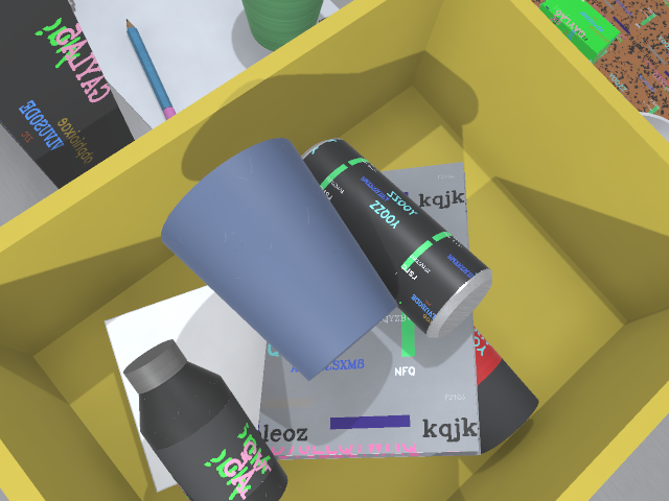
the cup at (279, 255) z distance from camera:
323 mm
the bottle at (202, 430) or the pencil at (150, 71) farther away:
The pencil
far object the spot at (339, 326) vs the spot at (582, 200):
The spot at (582, 200)
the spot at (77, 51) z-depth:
333 mm
